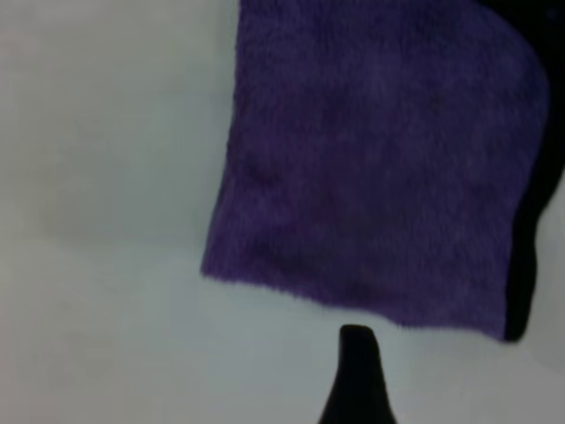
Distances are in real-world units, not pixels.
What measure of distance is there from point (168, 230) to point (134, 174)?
2.4 cm

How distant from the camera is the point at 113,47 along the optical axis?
18.7 centimetres

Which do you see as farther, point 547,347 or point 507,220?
point 547,347

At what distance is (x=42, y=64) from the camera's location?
0.621ft

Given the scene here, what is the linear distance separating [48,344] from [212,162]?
10.1cm

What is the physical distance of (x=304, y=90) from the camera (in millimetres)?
179

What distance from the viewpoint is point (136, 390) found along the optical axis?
220 mm

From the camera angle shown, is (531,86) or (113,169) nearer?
(531,86)

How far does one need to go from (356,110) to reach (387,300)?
0.071 m

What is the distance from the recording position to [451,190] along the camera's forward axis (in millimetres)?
181

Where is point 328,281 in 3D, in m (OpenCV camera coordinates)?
(0.019, 0.024, 0.200)

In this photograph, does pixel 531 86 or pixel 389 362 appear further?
pixel 389 362

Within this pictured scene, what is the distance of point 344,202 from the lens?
189 millimetres

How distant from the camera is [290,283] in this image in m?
0.200

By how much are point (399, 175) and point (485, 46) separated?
0.157ft

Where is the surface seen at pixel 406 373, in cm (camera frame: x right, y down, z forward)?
(5.1, 6.2, 21.2)

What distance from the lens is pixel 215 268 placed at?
19.7 centimetres

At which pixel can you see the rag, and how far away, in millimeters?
(380,159), 181 millimeters
